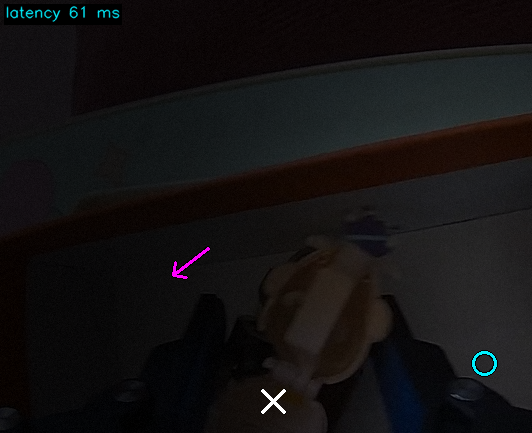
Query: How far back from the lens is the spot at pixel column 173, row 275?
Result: 158 mm.
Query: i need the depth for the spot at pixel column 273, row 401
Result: 92 mm.
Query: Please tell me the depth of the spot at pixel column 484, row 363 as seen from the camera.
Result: 124 mm.
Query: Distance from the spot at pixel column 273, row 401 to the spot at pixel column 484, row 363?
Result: 76 mm.
